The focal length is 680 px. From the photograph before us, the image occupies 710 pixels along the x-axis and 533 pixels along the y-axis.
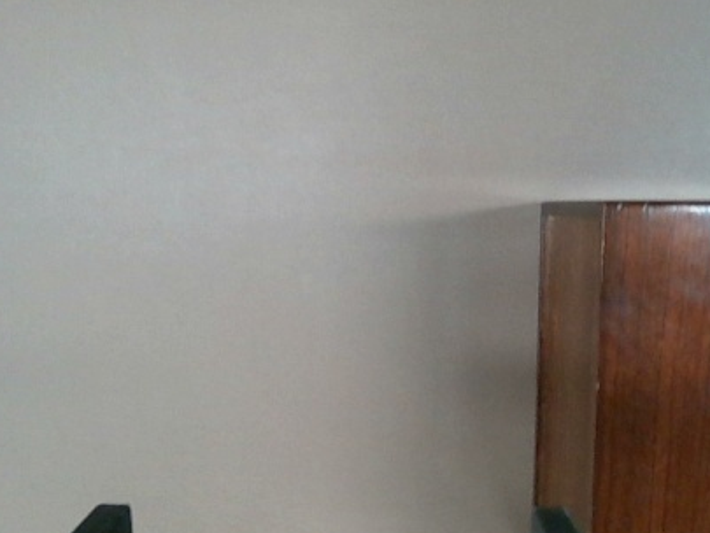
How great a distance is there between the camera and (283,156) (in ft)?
2.079

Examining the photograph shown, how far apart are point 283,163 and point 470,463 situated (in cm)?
33.3

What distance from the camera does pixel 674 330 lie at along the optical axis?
0.405 metres

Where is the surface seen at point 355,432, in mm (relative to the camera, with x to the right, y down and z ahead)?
(0, 159, 648)

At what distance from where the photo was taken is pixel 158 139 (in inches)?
25.34

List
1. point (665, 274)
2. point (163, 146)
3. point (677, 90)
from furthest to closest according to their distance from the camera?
point (163, 146)
point (677, 90)
point (665, 274)

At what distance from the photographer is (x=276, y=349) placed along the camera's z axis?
25.56 inches

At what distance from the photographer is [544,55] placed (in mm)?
603

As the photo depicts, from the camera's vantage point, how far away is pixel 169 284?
655 millimetres

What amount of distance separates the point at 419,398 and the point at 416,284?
0.108 m

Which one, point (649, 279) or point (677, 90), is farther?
point (677, 90)

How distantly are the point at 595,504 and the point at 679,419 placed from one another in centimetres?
7.4

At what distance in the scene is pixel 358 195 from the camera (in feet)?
2.066

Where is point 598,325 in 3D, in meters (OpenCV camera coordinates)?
(0.150, 0.036, 0.412)

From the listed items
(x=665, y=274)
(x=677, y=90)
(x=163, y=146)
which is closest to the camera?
(x=665, y=274)

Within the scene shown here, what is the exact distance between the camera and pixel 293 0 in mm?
621

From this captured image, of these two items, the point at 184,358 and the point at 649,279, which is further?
the point at 184,358

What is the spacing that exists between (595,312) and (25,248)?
53.2 centimetres

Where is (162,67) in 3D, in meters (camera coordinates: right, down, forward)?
(-0.178, -0.184, 0.638)

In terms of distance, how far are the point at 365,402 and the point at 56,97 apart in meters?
0.410

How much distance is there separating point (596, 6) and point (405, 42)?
170 mm

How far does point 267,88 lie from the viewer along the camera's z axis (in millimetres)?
630
